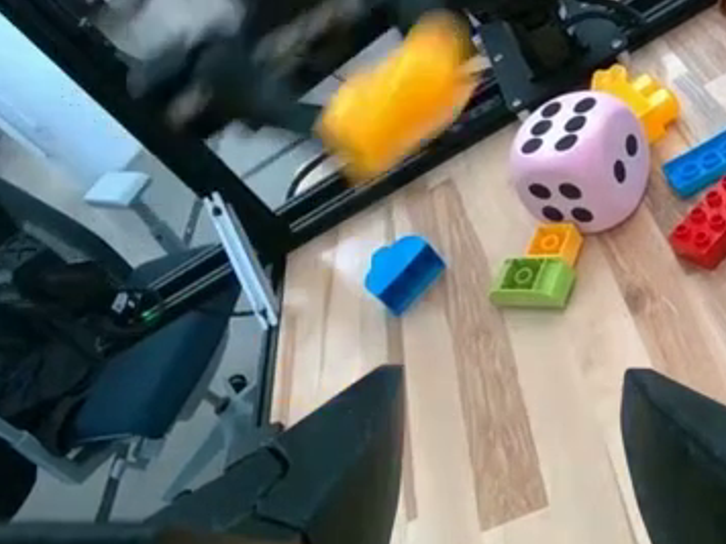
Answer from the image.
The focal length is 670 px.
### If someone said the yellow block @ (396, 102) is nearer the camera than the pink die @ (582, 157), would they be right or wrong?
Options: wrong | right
right

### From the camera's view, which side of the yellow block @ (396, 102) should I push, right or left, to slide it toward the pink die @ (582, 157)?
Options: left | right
left

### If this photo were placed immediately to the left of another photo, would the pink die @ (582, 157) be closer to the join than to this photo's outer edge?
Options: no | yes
yes

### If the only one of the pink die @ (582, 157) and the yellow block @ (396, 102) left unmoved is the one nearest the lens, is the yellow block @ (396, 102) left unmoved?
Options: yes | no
yes

